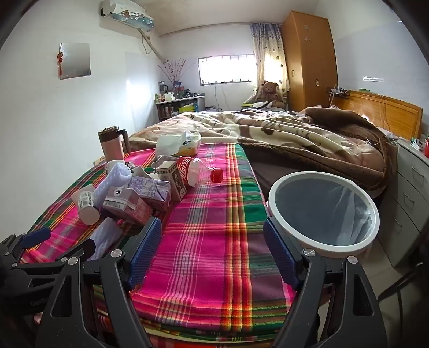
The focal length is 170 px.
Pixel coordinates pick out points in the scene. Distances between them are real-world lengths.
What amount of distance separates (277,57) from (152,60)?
2.031 metres

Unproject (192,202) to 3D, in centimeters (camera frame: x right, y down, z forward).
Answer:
(-3.3, 4.7, 30.6)

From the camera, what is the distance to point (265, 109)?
216.7 cm

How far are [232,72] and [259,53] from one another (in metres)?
0.591

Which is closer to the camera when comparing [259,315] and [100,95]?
[259,315]

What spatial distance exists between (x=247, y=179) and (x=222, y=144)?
0.862ft

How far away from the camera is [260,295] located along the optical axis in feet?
0.453

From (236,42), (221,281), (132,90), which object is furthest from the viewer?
(236,42)

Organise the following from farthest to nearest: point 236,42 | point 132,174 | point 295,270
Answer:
point 236,42
point 132,174
point 295,270

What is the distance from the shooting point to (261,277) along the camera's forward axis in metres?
0.160

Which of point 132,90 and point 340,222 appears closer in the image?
point 340,222

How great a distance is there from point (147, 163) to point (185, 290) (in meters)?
0.430

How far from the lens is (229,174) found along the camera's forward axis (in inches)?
15.25

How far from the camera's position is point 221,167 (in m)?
0.424

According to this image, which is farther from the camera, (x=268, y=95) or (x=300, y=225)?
(x=268, y=95)

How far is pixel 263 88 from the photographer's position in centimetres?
226.9

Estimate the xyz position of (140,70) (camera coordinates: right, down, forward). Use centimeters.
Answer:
(-100.3, -154.4, 184.9)

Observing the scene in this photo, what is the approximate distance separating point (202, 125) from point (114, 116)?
3.706ft

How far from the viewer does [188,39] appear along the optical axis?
2.152 meters

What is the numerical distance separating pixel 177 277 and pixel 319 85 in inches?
92.75

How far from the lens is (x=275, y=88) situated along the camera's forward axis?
7.313 ft

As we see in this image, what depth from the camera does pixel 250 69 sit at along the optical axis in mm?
2283

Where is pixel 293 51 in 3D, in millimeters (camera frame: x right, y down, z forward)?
(1162, -1769, 1583)
